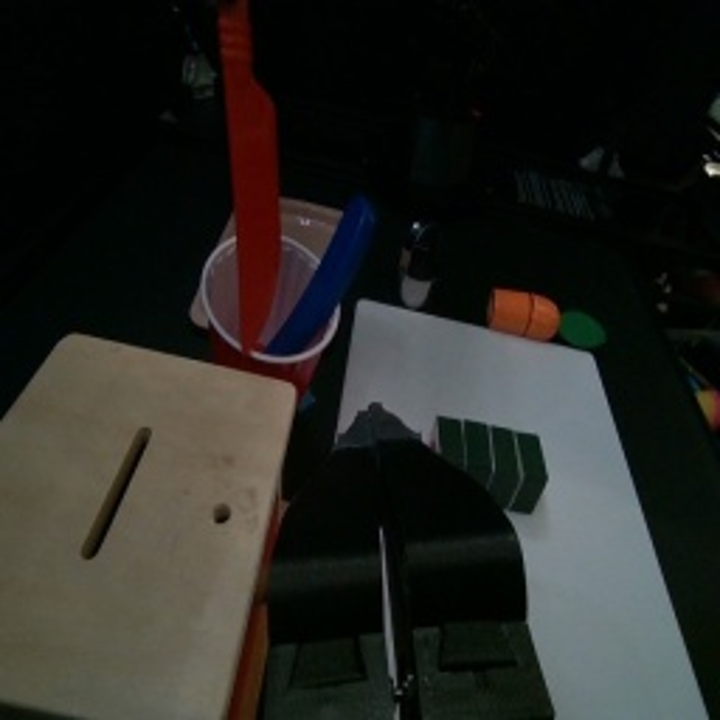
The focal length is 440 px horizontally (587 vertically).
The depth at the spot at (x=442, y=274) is 55.1 cm.
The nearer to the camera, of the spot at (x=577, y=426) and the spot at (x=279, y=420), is the spot at (x=279, y=420).
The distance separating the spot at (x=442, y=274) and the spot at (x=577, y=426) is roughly 21.1 cm.
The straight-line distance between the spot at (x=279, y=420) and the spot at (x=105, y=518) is 9.5 cm.
